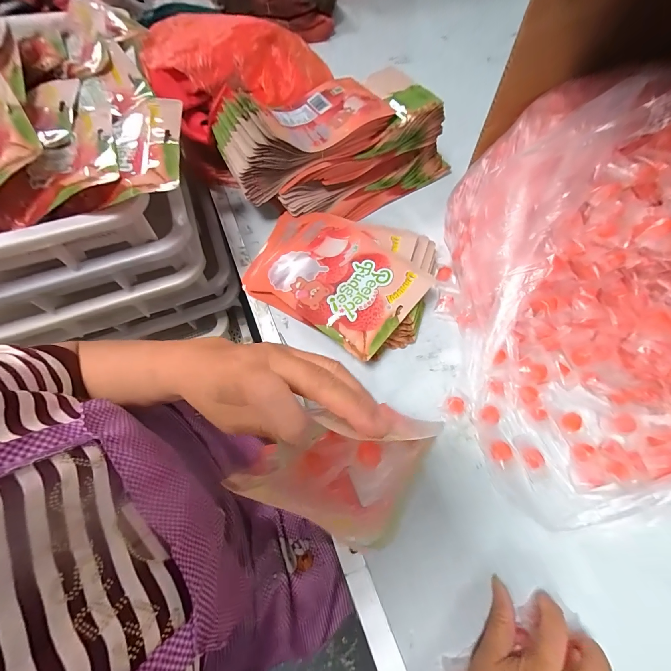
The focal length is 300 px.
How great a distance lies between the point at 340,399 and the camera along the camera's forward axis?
171 mm

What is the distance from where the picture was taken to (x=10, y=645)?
0.479 ft

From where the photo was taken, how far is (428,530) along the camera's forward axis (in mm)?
337

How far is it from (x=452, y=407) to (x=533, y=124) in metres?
0.370

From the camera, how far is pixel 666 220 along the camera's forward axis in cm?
33.8

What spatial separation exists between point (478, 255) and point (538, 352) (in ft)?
0.481

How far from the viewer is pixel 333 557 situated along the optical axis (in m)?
0.378

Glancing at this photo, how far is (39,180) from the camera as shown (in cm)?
33.0

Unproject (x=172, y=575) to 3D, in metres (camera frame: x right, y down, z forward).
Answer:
(-0.113, 0.166, 0.209)

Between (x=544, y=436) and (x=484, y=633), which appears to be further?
(x=544, y=436)

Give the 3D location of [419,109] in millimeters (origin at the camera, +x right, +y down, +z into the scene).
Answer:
(129, -347, 464)

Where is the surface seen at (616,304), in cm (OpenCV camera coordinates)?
(36.1, -4.0, 38.7)

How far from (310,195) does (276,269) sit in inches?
5.63

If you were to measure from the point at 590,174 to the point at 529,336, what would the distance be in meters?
0.191

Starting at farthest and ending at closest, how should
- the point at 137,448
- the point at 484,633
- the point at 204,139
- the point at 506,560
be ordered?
1. the point at 204,139
2. the point at 506,560
3. the point at 484,633
4. the point at 137,448

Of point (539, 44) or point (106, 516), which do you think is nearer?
point (106, 516)

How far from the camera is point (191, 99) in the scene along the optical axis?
0.503m

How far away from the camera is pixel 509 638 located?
0.266 meters

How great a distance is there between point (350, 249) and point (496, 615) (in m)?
0.439

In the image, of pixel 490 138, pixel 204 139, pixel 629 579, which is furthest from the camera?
pixel 204 139

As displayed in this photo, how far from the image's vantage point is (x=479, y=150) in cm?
45.5

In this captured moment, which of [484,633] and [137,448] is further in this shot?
[484,633]

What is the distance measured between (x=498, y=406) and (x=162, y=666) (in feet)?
1.215
